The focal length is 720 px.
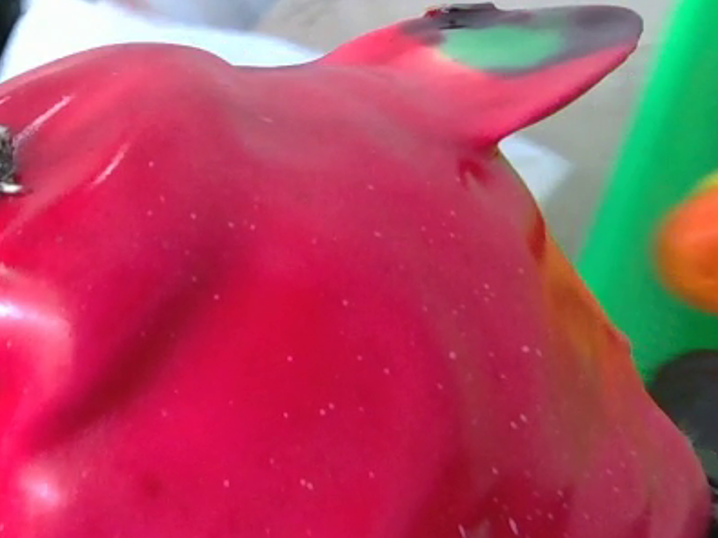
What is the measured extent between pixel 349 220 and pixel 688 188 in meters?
0.366

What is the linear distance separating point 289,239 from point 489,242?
0.88 inches

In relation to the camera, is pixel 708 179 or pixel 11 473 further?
pixel 708 179

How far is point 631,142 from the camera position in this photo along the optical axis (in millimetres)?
370

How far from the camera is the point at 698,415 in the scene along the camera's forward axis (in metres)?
0.331

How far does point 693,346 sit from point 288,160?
1.172 ft

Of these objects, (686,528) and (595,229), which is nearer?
(686,528)

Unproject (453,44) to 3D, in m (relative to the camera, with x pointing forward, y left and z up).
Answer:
(0.091, -0.012, 0.028)

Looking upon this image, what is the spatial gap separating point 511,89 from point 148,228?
4.8 centimetres

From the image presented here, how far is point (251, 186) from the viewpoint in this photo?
6.5 cm

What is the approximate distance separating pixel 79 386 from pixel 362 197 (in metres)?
0.031

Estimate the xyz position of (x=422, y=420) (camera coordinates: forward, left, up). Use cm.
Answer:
(6.3, -0.5, -1.3)

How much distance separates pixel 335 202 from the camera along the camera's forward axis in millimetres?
67

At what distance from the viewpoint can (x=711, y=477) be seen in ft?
0.278

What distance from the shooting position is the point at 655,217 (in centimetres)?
36.8

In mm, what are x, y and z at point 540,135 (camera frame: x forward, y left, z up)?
(536, -132, 98)

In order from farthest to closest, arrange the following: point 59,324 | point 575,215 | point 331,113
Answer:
point 575,215
point 331,113
point 59,324

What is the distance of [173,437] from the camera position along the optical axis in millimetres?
57

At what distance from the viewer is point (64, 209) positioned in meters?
0.058

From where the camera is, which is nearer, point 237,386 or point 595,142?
point 237,386

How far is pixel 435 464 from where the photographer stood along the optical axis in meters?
0.063

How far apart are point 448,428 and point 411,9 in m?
0.697

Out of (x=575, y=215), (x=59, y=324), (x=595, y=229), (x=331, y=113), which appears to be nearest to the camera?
(x=59, y=324)
